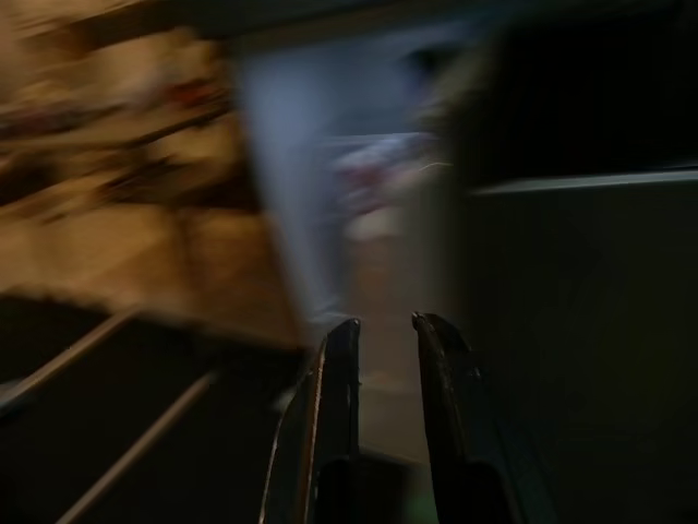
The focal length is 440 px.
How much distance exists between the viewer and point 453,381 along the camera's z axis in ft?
0.248

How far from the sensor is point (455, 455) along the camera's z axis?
0.080 meters

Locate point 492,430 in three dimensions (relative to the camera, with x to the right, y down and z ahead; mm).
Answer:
(25, 30, 76)

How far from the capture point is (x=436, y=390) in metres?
0.078

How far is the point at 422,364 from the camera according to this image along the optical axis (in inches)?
3.35

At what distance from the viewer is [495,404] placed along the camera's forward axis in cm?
7.1

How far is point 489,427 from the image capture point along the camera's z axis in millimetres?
77

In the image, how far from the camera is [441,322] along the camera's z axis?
8.9 cm

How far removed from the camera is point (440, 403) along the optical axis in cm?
7.7

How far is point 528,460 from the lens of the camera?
0.069 m

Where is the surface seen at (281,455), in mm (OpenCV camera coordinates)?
(-10, 31, 69)

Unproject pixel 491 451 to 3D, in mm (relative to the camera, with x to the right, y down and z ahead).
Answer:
(26, 35, 79)
